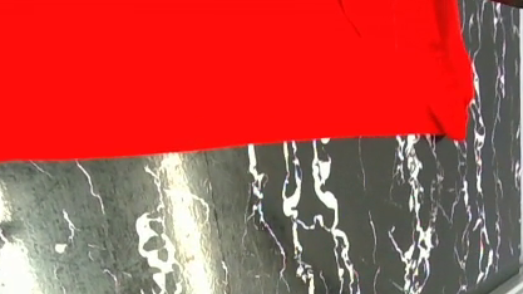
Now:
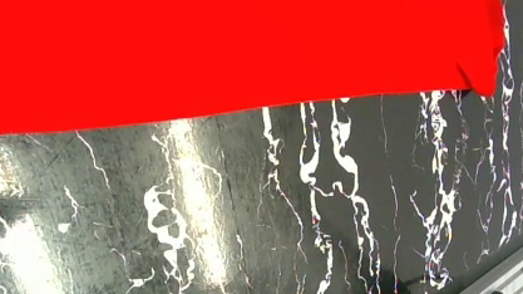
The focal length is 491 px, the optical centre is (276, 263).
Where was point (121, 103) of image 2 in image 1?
[118, 137]
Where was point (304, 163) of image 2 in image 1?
[286, 198]
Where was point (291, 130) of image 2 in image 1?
[275, 166]
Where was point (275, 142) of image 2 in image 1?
[259, 177]
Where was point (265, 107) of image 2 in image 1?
[250, 145]
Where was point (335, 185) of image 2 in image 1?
[316, 218]
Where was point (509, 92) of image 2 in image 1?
[481, 138]
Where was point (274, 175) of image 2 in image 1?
[258, 207]
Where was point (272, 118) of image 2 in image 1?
[257, 155]
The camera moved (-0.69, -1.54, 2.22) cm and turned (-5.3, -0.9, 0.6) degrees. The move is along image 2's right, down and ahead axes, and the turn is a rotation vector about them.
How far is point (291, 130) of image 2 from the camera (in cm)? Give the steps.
Same point in image 1: (275, 166)
Lens distortion: small
With the camera's turn undone = (275, 166) rotated by (5.3, 0.9, -0.6) degrees = (282, 118)
Shift in y = 118 − 130 = -12 px
Pixels from centre = 118 − 263 = -145 px
Depth = (focal length × move down − pixels from centre × move ahead) ÷ shift = (491 × (-1.54) − (-145) × 2.22) ÷ (-12) = (-756.14 − (-321.9)) ÷ (-12) = -434.24 ÷ (-12) = 36.2 cm
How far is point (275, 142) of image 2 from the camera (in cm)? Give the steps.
Same point in image 1: (259, 177)
Lens distortion: small
With the camera's turn undone = (259, 177) rotated by (5.3, 0.9, -0.6) degrees = (265, 129)
Shift in y = 129 − 142 = -13 px
Pixels from centre = 129 − 263 = -134 px
Depth = (focal length × move down − pixels from centre × move ahead) ÷ shift = (491 × (-1.54) − (-134) × 2.22) ÷ (-13) = (-756.14 − (-297.48)) ÷ (-13) = -458.66 ÷ (-13) = 35.3 cm
